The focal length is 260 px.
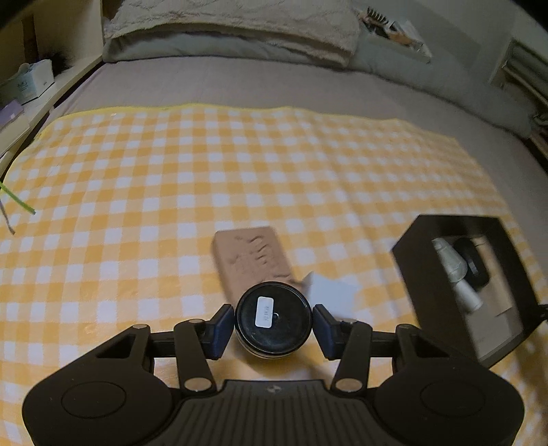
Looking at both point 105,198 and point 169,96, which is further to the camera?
point 169,96

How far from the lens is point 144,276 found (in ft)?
0.692

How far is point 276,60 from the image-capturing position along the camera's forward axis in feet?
1.982

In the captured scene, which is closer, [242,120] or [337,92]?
[242,120]

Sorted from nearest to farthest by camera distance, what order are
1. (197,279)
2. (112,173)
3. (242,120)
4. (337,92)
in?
1. (197,279)
2. (112,173)
3. (242,120)
4. (337,92)

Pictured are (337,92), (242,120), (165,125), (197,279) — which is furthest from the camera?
(337,92)

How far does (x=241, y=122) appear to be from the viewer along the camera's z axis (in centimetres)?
37.6

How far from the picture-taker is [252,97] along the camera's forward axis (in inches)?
17.44

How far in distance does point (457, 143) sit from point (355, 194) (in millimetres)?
497

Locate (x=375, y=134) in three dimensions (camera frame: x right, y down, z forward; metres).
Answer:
(0.198, -0.226, 0.435)

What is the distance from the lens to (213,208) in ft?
0.899

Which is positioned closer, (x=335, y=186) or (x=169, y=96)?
(x=335, y=186)

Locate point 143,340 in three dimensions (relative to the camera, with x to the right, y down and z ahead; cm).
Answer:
(-4.8, 3.3, 8.2)

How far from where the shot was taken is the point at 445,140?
1.706ft

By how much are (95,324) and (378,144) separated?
500mm

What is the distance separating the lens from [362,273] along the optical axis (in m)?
0.268

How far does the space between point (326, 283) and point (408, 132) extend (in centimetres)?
44.1

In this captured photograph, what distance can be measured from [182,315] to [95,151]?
269 mm

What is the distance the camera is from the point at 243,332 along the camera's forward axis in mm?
137

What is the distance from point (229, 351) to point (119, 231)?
162 mm

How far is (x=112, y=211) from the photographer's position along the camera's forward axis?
23.8 cm

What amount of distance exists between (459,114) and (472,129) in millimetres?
115

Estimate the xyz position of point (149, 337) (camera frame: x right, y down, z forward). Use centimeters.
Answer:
(-4.9, 3.4, 8.9)
